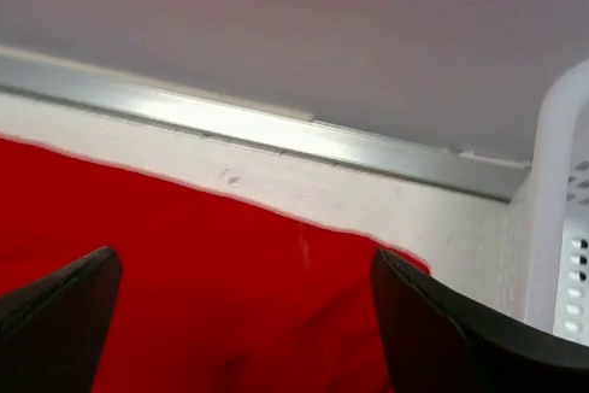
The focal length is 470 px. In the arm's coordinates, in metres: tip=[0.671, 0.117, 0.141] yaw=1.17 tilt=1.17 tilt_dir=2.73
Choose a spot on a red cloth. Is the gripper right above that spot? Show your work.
Red cloth: pixel (243, 376)
Where the gripper would land: (247, 295)
Offset right in the picture: about -0.001 m
Offset up in the picture: about -0.042 m
Picture right, in the arm's axes = (cos(yaw), sin(yaw)) = (cos(1.17), sin(1.17)) = (0.390, 0.921)
Picture up, in the arm's axes = (-sin(yaw), cos(yaw)) = (-0.921, 0.390)
Move = offset right * picture right + offset up * picture up = -0.001 * (0.390, 0.921) + (-0.042) * (-0.921, 0.390) = (0.038, -0.017) m
Target = tip + move = (0.671, 0.117) + (0.038, -0.017) = (0.709, 0.100) m
Distance to move = sqrt(0.038^2 + (-0.017)^2) = 0.042 m
Lined up (within 0.02 m)? 0.042 >= 0.02, so no
